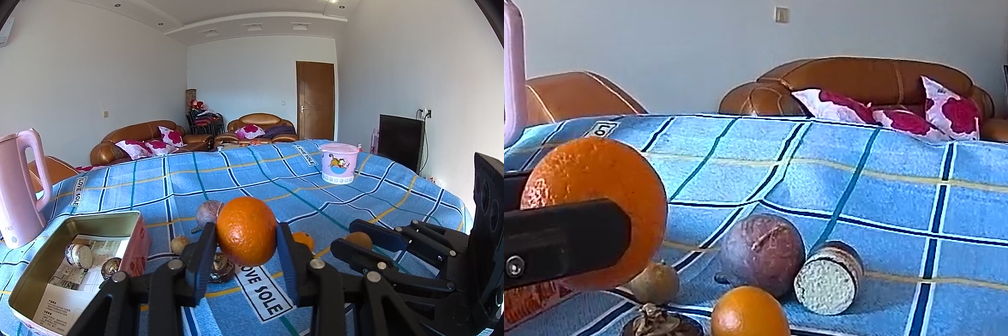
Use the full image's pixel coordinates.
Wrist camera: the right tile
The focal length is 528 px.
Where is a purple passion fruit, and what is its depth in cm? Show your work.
Pixel: (761, 254)
Opposite edges: (720, 240), (802, 264)
Size in the image = √((802 - 720)² + (264 - 240)²) = 85 px
True size ≈ 4.6 cm
Distance from the camera = focal length · true size / size in the image = 528 · 4.6 / 85 = 28.6 cm
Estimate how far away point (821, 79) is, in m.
2.815
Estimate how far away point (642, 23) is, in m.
2.332
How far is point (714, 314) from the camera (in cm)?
23.6
